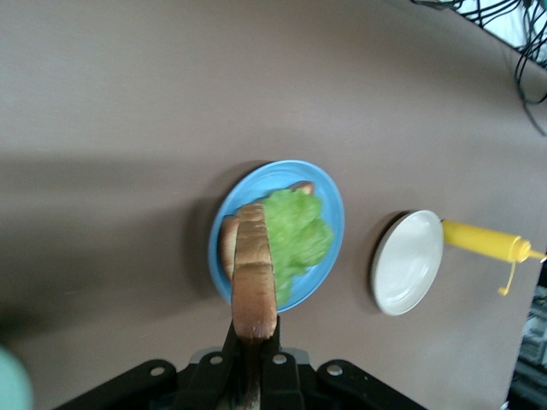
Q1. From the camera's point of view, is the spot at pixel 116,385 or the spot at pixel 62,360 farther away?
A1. The spot at pixel 62,360.

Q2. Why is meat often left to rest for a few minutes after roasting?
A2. Resting helps the meat hold on to its juices when it is cut.

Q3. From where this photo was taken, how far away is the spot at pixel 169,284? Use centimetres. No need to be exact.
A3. 37 centimetres.

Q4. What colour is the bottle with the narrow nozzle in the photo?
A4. The bottle is yellow.

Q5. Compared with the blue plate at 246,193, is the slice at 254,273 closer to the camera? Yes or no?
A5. Yes.

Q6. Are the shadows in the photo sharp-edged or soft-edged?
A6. Soft-edged

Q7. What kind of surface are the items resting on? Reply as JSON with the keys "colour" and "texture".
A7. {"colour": "greyish beige", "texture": "smooth"}

